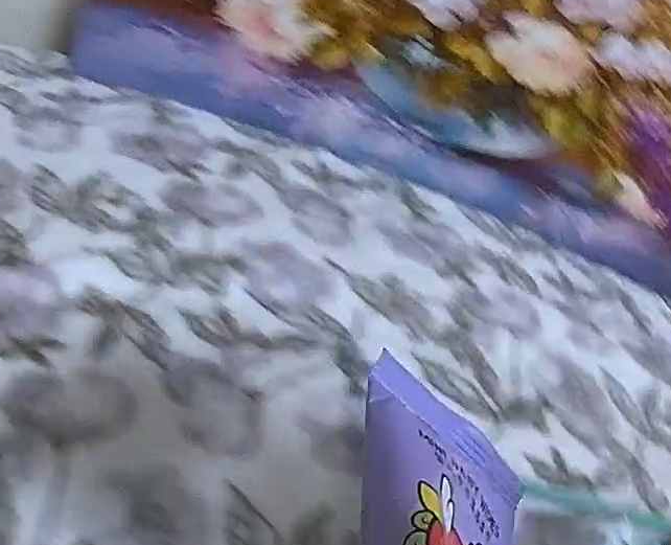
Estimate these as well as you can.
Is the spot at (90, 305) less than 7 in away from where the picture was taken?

No

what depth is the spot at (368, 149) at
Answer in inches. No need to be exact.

About 21 in from the camera.

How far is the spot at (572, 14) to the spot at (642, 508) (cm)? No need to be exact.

roughly 36 cm

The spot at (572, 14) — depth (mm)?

444 mm.

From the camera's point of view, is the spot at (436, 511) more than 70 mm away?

Yes

